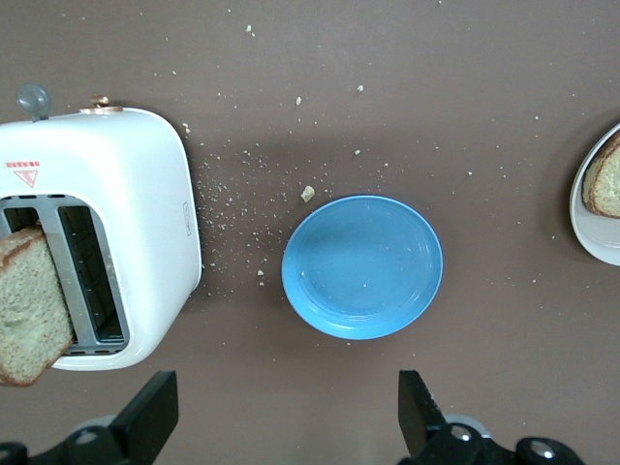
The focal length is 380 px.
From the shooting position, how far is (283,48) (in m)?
0.39

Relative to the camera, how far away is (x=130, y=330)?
1.069ft

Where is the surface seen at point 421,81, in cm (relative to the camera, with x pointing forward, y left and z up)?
(40.2, -11.7, 16.7)

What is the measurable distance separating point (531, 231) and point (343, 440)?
426 mm

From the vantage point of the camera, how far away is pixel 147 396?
126mm

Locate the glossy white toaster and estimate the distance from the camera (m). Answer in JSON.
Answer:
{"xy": [135, 224], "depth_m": 0.301}

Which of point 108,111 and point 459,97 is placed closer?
point 108,111

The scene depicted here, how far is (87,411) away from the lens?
572mm

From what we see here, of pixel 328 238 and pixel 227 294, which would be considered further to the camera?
pixel 227 294

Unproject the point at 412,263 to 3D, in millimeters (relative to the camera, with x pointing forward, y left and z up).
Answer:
(473, -125, -33)

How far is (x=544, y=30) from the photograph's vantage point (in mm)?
385

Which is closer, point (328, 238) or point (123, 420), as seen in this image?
point (123, 420)

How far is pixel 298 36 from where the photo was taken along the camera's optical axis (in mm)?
385

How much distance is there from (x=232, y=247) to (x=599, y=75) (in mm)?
456

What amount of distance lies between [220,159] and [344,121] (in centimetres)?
14.7

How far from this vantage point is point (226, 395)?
0.56 meters

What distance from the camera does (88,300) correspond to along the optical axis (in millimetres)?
330

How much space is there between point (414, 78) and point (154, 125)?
274 mm
